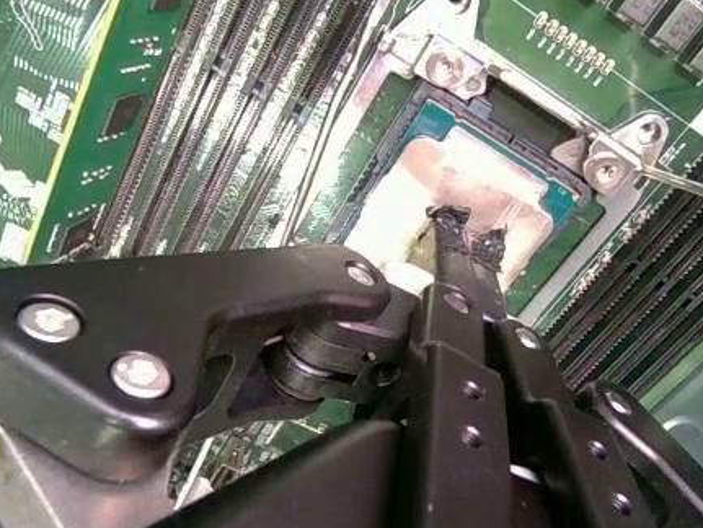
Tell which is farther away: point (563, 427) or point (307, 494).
point (563, 427)
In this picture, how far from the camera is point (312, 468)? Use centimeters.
7.3 cm
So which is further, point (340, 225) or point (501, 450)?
point (340, 225)
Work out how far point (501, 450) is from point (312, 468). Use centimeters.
2.5 cm
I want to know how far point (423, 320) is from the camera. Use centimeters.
11.0 cm
